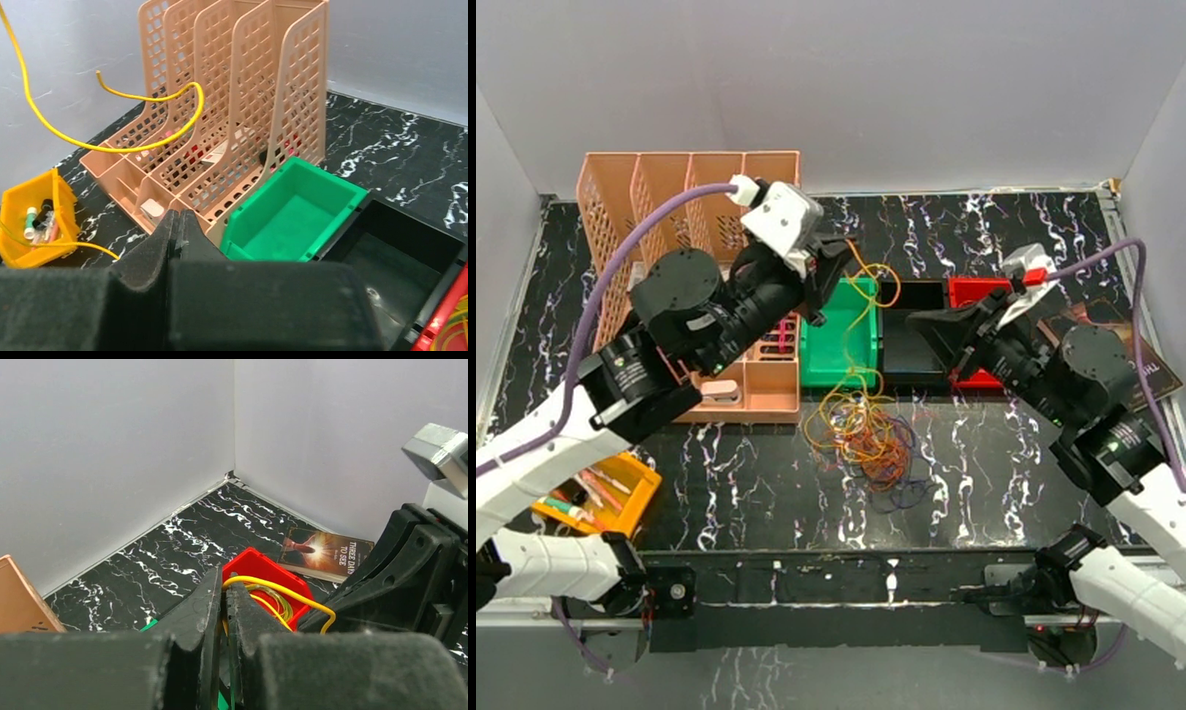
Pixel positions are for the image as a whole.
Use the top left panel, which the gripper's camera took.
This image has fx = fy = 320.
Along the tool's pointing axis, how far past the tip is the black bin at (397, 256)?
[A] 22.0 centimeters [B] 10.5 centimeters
B
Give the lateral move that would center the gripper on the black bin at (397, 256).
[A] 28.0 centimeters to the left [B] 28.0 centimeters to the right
B
